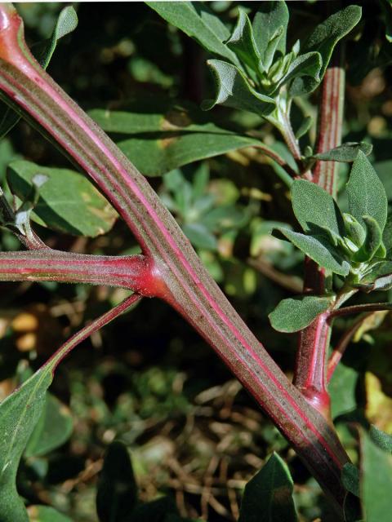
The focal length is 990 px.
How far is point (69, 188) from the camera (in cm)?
30.9
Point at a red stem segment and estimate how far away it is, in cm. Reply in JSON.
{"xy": [313, 272], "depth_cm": 26.9}
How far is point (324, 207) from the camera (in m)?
0.248
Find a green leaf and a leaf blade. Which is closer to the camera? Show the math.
Green leaf: at (168, 135), depth ~ 30.1 cm
Leaf blade: at (297, 312), depth ~ 24.9 cm
Comparison: 24.9 < 30.1
Closer to the camera: leaf blade
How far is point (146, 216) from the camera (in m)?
0.243
